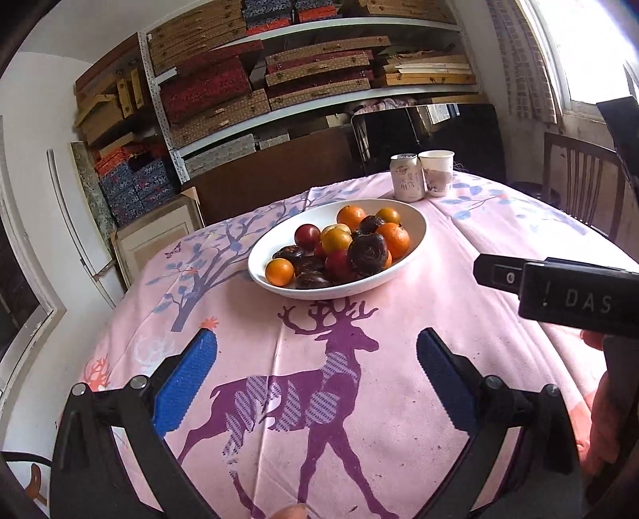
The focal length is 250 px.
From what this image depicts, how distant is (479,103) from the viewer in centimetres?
95.4

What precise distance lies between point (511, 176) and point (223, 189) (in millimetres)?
1740

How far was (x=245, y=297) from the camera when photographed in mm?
323

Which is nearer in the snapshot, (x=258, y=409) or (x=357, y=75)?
(x=258, y=409)

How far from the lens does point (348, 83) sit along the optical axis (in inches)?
39.38

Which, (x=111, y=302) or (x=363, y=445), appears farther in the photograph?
(x=111, y=302)

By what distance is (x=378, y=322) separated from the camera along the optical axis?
0.23 m

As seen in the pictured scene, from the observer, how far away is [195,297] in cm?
35.7

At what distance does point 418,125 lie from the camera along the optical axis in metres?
1.02

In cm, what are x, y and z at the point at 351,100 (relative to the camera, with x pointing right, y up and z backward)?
(18.1, 84.2, -106.5)

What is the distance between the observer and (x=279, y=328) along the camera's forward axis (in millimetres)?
257

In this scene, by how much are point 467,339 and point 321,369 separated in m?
0.13

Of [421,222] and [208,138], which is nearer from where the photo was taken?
[421,222]

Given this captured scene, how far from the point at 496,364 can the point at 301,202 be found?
1.713ft

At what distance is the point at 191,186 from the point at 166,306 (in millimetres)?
993

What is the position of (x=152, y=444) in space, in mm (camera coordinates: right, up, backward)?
(-42, -46, -39)

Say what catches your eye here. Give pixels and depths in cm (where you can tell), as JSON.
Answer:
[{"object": "wooden chair", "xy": [583, 187]}, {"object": "white bowl", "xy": [415, 223], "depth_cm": 32.3}, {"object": "drink can", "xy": [406, 177], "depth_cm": 42.3}, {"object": "paper cup", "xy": [436, 172], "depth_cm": 40.3}, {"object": "large dark fruit", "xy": [368, 248], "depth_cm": 23.8}]

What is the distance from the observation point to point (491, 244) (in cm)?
26.5
